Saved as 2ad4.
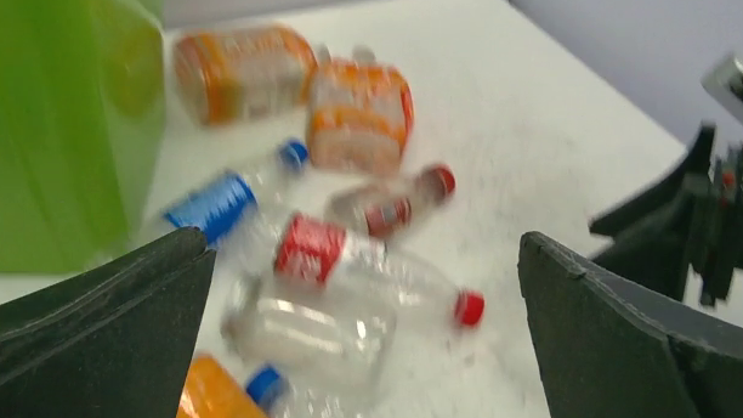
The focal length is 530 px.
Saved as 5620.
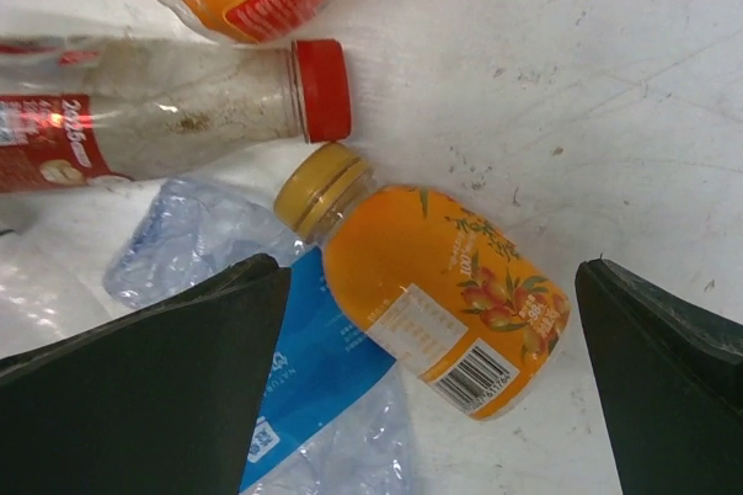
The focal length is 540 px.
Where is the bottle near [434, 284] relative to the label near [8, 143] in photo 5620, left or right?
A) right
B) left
A
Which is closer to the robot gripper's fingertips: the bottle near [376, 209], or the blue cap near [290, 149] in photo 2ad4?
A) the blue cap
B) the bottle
B
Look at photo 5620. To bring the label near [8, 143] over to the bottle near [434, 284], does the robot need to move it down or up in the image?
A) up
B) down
B
